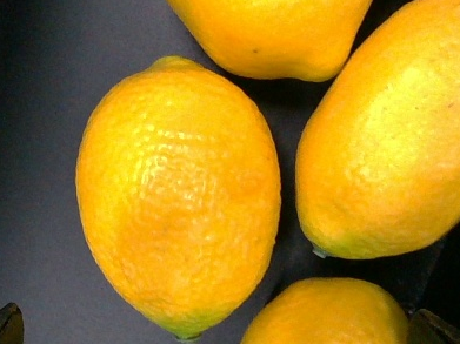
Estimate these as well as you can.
> Can I get the width of the lemon at 180,177 (m)? A rough figure will do.
0.07
